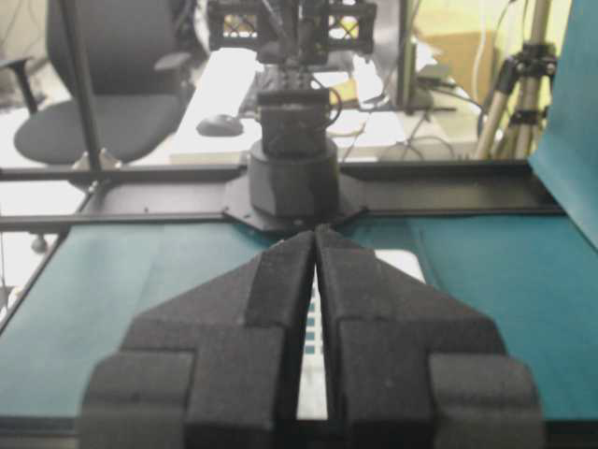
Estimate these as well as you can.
- range to the surface at x=398, y=126: 115.7cm
- the surface at x=481, y=274 depth value: 67.5cm
- far object the surface at x=272, y=164 vs the surface at x=453, y=129: The surface at x=453, y=129
